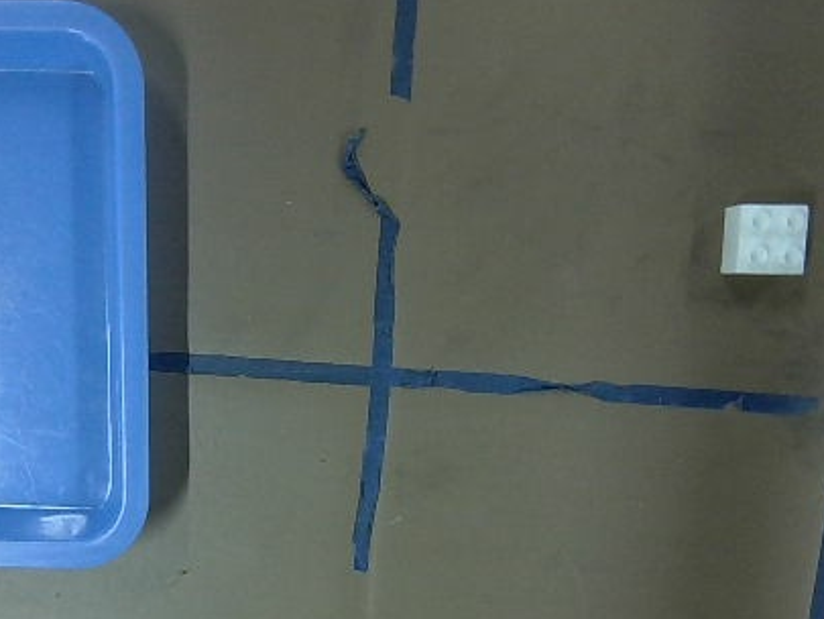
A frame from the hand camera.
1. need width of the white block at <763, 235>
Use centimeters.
Approx. 3.6 cm.
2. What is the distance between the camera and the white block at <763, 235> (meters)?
Approx. 0.441 m.
